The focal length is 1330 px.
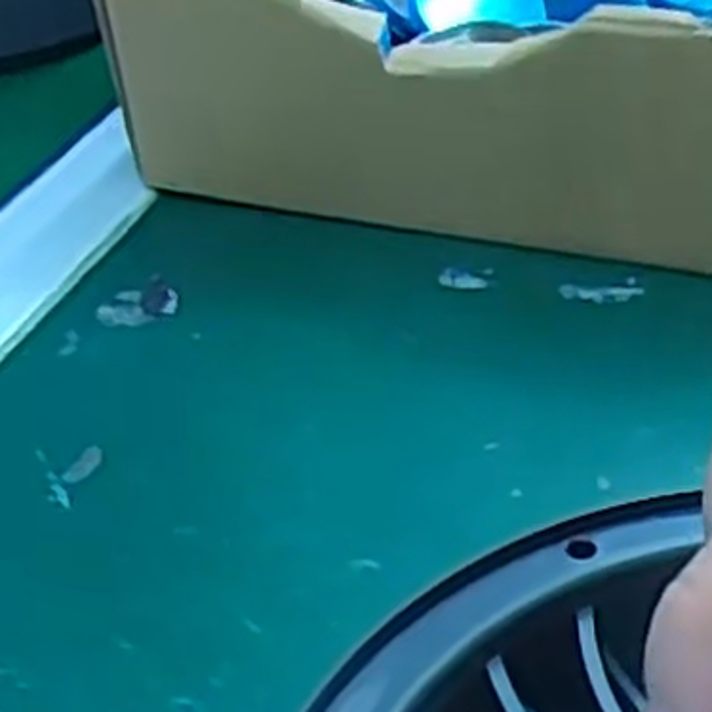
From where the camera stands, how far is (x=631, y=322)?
345 millimetres

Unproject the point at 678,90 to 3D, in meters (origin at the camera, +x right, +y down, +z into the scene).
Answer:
(0.079, -0.065, 0.325)

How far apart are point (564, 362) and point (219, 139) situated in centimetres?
12.8

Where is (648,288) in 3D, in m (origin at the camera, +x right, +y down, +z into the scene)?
(0.079, -0.018, 0.355)

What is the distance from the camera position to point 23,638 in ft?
0.89

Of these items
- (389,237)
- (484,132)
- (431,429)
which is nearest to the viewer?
(431,429)

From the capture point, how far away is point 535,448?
0.30 m

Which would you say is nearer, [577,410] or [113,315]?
[577,410]

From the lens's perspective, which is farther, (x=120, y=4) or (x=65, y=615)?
(x=120, y=4)

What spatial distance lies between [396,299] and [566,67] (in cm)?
7.7

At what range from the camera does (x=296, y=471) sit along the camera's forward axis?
0.998 ft

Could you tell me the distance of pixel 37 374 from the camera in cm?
34.7

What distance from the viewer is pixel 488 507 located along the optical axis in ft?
0.95

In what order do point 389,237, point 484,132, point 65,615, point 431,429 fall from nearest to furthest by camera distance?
point 65,615 → point 431,429 → point 484,132 → point 389,237

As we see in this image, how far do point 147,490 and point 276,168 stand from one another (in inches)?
4.89

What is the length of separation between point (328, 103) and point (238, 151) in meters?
0.04

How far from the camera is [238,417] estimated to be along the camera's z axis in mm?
322

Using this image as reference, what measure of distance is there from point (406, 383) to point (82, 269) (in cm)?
10.8

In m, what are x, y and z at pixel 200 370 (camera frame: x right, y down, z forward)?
(-0.039, 0.004, 0.342)

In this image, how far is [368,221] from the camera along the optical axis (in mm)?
393

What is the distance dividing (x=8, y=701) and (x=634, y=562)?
0.14 meters

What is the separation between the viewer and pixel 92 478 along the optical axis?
1.016ft

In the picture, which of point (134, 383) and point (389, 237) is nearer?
point (134, 383)
